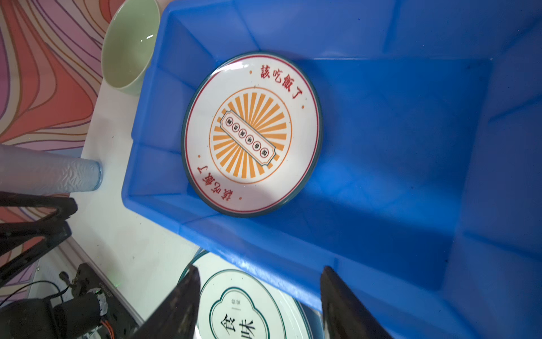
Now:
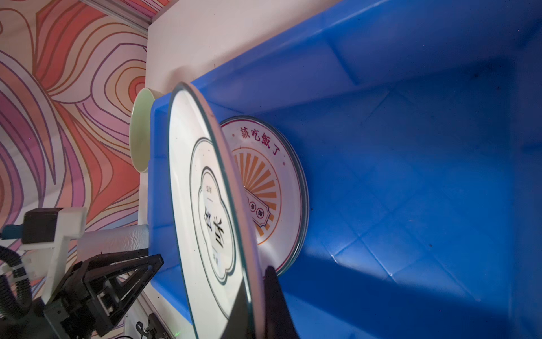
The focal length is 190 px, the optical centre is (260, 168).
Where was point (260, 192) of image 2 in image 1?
[268, 133]
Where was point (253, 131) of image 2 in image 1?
[276, 72]
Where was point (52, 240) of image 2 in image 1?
moved
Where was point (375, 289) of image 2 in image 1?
[361, 223]
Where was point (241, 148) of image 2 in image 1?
[256, 87]
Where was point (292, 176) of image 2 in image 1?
[311, 119]
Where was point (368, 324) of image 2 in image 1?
[348, 251]
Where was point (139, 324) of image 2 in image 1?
[63, 274]
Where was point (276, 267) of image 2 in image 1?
[277, 199]
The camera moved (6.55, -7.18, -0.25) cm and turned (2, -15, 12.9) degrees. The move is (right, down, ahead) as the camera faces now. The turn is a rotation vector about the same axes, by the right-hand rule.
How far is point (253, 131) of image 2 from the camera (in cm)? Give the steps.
Same point in image 1: (276, 72)
Lens distortion: small, but non-square pixels can throw off triangulation
Depth ≈ 23.7 cm
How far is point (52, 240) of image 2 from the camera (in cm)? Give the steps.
Same point in image 1: it moved, so can't triangulate
Depth ≈ 20.6 cm
